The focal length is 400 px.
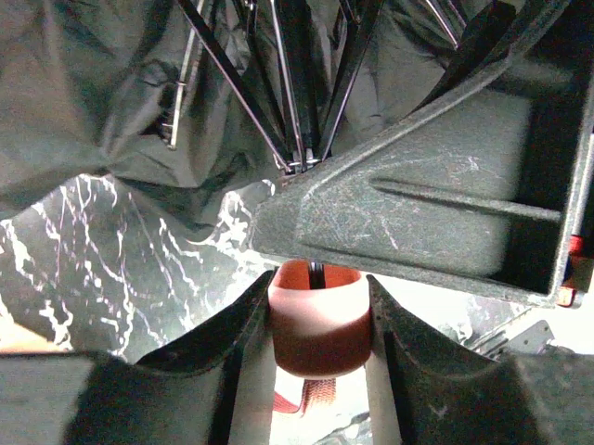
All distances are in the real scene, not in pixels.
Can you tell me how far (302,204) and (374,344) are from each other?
1.59 inches

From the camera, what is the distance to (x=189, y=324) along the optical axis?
0.479 meters

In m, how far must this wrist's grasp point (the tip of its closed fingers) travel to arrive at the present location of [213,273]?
0.361

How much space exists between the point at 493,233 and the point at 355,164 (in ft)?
0.141

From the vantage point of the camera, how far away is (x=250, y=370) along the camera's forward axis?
80mm

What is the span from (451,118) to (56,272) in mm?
475

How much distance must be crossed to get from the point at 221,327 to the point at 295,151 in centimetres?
5.5

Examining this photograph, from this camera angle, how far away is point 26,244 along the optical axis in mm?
458

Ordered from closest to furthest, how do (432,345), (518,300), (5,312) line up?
(432,345) → (518,300) → (5,312)

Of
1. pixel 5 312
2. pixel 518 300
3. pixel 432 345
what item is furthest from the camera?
pixel 5 312

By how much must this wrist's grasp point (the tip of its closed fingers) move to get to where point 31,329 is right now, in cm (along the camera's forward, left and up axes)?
(29.9, 29.4, -9.6)

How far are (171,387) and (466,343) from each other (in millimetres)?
576

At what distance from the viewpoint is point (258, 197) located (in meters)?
0.511

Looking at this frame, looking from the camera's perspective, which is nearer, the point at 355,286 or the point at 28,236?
the point at 355,286

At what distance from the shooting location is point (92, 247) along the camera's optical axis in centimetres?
46.9

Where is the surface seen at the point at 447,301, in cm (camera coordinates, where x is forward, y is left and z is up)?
(54.4, -21.1, -11.1)

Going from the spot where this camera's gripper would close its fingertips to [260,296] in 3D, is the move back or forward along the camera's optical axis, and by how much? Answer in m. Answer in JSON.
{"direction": "back", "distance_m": 0.037}

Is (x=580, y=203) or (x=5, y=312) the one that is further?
(x=5, y=312)

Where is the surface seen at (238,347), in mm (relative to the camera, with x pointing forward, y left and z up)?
(77, 11, -24)

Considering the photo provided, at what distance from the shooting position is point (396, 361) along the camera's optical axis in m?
0.065

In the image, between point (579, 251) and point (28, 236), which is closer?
point (579, 251)

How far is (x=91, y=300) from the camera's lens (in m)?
0.463

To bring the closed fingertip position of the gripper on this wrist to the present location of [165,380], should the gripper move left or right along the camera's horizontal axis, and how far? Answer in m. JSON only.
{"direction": "left", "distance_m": 0.024}

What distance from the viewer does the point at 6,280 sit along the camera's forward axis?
0.450m

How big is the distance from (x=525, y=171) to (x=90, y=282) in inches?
18.51

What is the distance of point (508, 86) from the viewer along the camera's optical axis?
103 millimetres

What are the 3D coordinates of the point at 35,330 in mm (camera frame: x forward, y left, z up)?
(449, 280, -117)
